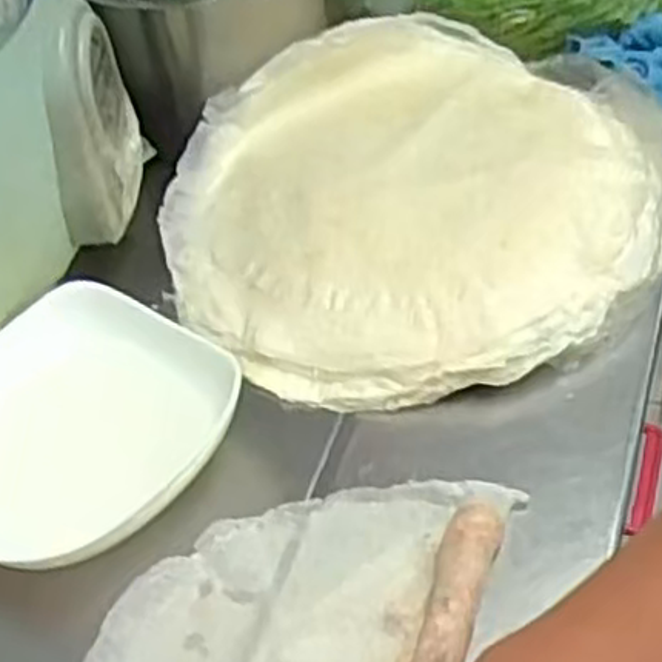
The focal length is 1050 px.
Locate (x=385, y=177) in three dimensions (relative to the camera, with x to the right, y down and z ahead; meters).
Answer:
(0.032, -0.084, 0.598)

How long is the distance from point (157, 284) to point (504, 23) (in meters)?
0.278

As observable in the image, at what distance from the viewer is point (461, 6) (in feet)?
2.297

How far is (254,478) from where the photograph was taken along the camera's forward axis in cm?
54.8

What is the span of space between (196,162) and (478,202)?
19.3cm

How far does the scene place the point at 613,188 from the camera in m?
0.566

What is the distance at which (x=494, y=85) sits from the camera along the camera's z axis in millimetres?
664

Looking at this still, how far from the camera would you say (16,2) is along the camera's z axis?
1.754 feet

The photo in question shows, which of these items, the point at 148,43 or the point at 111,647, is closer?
the point at 111,647

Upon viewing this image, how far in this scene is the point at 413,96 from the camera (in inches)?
26.02

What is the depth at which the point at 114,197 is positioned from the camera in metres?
0.605

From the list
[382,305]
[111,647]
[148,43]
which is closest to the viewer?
[111,647]

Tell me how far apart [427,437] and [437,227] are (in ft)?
0.384

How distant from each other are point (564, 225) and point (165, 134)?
0.305m

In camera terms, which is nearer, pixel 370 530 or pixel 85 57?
pixel 370 530

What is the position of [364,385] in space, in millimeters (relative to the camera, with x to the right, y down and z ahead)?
(18, 29, 535)

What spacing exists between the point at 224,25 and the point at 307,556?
34.9 cm

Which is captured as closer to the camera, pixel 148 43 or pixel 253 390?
pixel 253 390

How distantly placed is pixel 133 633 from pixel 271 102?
0.342 m

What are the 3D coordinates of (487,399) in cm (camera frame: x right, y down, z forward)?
(8.0, 3.5, 52.9)

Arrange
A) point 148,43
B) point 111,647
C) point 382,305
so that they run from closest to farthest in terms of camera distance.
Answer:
point 111,647 < point 382,305 < point 148,43

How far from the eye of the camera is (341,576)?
46.5cm

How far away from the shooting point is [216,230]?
62.7 centimetres
